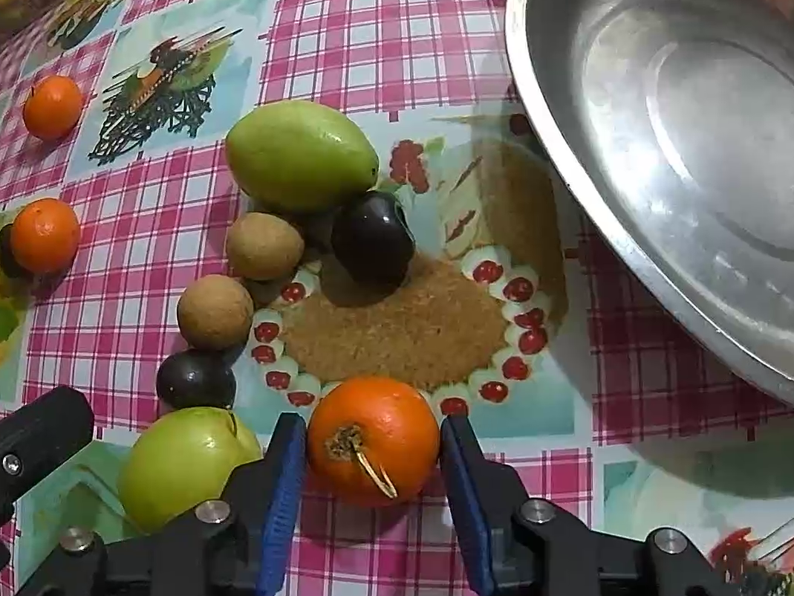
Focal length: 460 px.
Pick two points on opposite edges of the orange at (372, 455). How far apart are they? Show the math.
True span ≈ 3.4 cm
Edge pixels: (372, 376), (372, 506)
Span in the image = 506 - 376 = 130 px
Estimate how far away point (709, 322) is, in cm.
9.4
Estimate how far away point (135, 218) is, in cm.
18.4
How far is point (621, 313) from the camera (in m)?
0.131
